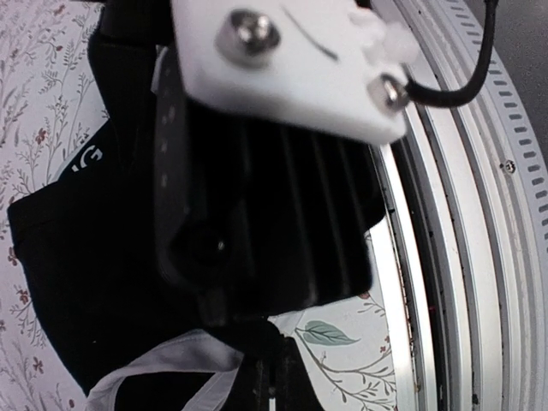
Question: Compute the depth of the pale strip at (163, 368) in camera coordinates. Report lengths in inches.
Answer: about 5.4 inches

Question: Compute the depth of pixel (525, 241) in camera coordinates. Report lengths in inches.
Answer: about 6.2 inches

Question: Compute the depth of pixel (117, 41) in camera coordinates. Report lengths in inches.
Answer: about 2.7 inches

Question: Compute the depth of pixel (485, 87) in camera coordinates. Report lengths in inches.
Answer: about 7.2 inches

Question: Compute the depth of pixel (521, 198) in camera coordinates. Report lengths in inches.
Answer: about 6.5 inches

Question: Compute the depth of pixel (94, 337) in camera coordinates. Report lengths in inches.
Answer: about 5.4 inches

Question: How far from pixel (94, 337) is the pale strip at (163, 368) (inches)?
Answer: about 1.8 inches

Question: Is it pixel (461, 240) or pixel (37, 109) that's closer to the camera?
Answer: pixel (461, 240)

